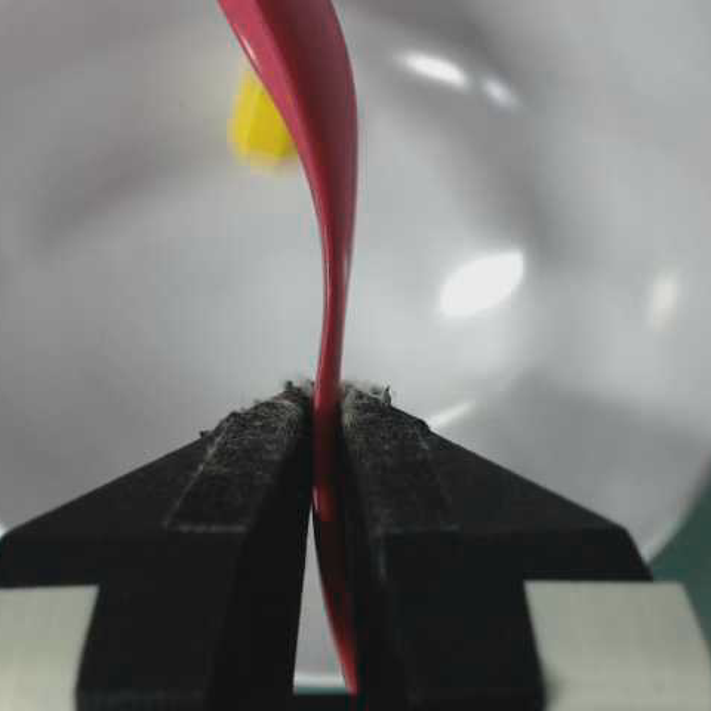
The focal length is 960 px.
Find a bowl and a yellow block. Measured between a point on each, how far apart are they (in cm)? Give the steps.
Bowl: pixel (97, 282), depth ≈ 20.7 cm
Yellow block: pixel (261, 139), depth ≈ 19.9 cm
Gap across the image ≈ 4.6 cm
Depth gap = 20.7 - 19.9 = 0.8 cm
Distance = √(gap across the image² + depth gap²) = √(4.6² + 0.8²) = 4.7 cm
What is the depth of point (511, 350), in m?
0.201
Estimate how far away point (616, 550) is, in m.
0.083
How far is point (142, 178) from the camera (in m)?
0.208
